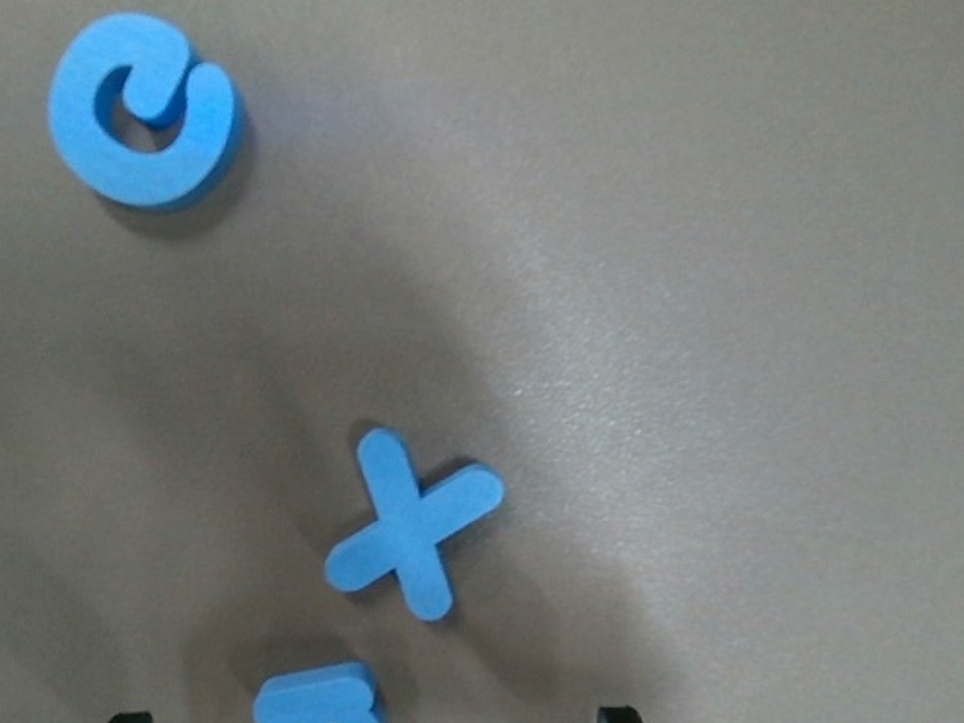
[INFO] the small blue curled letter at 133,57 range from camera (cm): 13
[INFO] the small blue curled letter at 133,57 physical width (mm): 33
